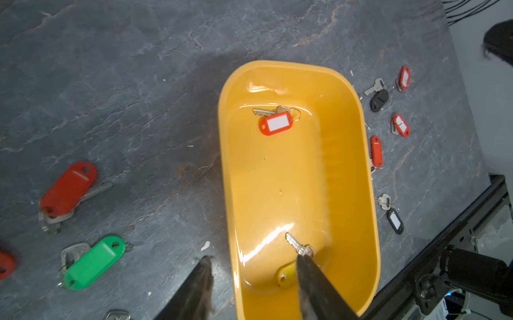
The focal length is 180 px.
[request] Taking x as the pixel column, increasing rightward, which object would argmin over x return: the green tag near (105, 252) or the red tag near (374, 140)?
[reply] The green tag
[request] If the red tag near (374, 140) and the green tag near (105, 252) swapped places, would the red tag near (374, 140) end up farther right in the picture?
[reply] No
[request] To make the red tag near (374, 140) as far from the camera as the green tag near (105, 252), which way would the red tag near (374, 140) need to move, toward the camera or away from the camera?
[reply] Toward the camera
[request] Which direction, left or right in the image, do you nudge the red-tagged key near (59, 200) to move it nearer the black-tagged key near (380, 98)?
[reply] Right
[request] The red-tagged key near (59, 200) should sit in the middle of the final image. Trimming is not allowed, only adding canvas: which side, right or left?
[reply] Left
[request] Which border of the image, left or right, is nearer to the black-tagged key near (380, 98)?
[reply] Right
